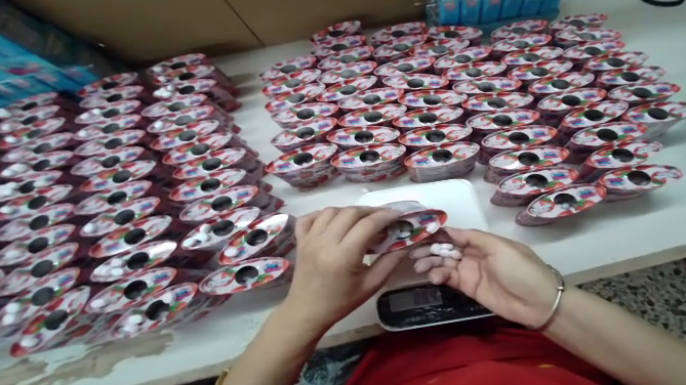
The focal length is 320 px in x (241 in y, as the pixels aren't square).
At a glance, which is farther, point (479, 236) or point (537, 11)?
point (537, 11)

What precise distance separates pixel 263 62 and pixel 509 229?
56.0 centimetres

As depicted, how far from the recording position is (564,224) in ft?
1.12

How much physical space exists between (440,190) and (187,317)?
1.074 ft

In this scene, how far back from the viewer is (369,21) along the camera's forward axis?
0.54m

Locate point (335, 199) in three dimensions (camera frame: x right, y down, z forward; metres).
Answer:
(-0.005, 0.011, 0.436)

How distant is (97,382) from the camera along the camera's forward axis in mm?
447

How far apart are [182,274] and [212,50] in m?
0.51

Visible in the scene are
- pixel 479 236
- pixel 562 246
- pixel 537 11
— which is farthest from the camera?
pixel 537 11

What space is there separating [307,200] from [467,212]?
0.698ft

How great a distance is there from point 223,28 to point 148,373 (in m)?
0.63

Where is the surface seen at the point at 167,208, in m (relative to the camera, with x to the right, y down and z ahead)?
(-0.205, 0.023, 0.460)

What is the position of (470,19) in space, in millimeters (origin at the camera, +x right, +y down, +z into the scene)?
(200, -366, 453)

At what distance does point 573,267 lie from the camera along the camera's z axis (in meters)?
0.32

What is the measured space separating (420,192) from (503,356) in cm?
23.3

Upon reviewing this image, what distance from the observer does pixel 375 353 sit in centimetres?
40.6

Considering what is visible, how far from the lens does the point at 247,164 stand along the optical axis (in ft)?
1.51

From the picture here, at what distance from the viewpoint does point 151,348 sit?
0.44 meters

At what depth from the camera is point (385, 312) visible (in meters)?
0.35

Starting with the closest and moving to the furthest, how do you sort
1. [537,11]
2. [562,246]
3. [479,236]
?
1. [479,236]
2. [562,246]
3. [537,11]

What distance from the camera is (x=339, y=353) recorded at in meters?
0.43
